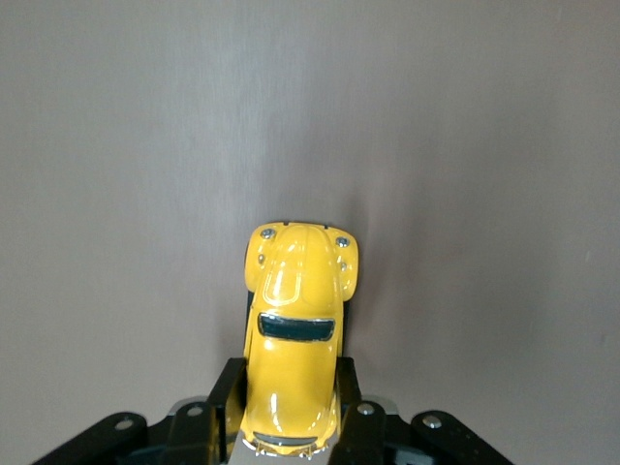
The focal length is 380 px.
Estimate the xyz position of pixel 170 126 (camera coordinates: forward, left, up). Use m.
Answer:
(0.167, 0.064, 0.049)

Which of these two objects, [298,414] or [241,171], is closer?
[298,414]

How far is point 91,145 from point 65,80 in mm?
30

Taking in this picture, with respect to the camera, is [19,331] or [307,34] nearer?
[307,34]

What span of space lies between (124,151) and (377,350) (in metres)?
0.148

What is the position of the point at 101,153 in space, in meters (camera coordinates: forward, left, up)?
(0.169, 0.096, 0.038)

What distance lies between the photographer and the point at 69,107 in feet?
0.547

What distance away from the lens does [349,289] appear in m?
0.154

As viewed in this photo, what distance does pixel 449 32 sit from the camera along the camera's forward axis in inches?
6.21

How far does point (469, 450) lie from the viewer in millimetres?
95

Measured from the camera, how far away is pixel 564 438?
0.181 m

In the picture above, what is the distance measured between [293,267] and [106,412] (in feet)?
0.426

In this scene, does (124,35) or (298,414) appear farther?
(124,35)

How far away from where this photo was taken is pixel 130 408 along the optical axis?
0.609 ft

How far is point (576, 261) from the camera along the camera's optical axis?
6.65 inches

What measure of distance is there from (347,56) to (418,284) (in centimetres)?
10.6

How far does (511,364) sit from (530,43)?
144 millimetres

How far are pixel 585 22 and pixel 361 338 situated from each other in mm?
166

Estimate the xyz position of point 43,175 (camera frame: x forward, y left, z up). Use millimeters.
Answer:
(171, 124, 28)

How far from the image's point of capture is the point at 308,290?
14.2cm

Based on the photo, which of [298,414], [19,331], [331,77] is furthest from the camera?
[19,331]

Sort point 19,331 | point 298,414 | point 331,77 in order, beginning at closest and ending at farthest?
point 298,414 → point 331,77 → point 19,331

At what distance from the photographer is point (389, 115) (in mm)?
163
